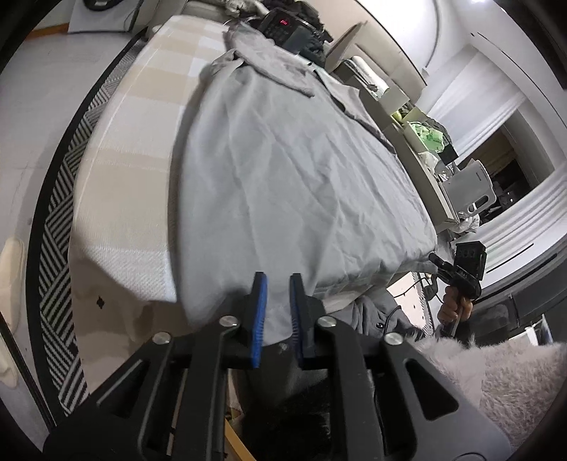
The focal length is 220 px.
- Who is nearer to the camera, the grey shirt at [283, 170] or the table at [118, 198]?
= table
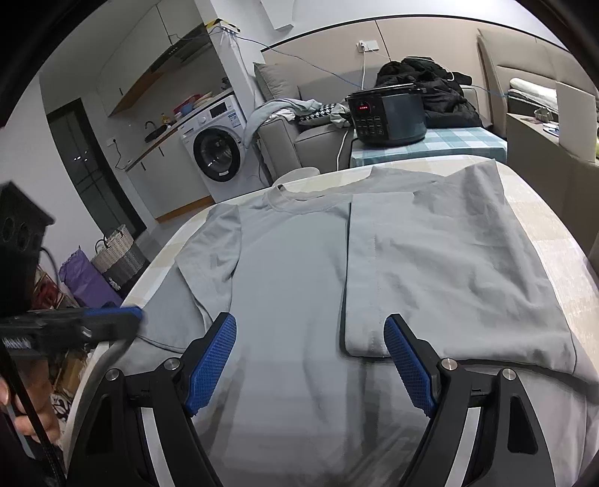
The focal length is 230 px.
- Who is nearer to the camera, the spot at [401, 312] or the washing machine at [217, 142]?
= spot at [401, 312]
